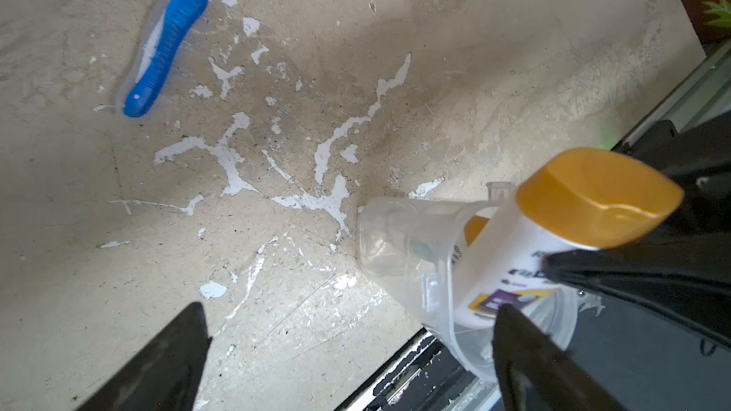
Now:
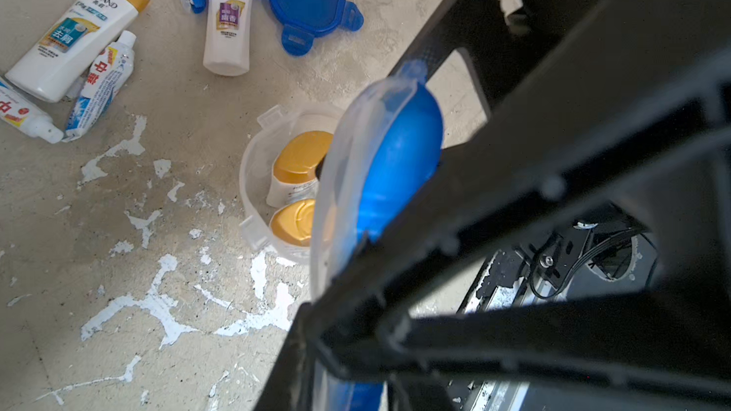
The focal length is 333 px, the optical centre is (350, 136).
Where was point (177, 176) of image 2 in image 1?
[263, 39]
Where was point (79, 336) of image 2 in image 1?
[152, 159]
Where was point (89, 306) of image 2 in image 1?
[164, 135]
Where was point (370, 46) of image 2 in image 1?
out of view
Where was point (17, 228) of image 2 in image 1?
[109, 40]
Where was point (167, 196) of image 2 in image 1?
[250, 57]
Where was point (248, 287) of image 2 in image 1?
[310, 168]
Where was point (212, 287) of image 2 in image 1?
[277, 157]
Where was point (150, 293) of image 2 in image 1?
[221, 143]
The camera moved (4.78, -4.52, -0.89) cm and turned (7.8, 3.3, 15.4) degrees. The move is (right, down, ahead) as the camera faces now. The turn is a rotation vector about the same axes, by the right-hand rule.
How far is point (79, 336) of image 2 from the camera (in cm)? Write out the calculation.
Same point in image 1: (152, 159)
Lens distortion: small, but non-square pixels can throw off triangulation
Depth by eye ≈ 23.2 cm
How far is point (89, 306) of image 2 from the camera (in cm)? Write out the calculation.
Same point in image 1: (164, 135)
Lens distortion: small, but non-square pixels can throw off triangulation
Depth by eye ≈ 23.9 cm
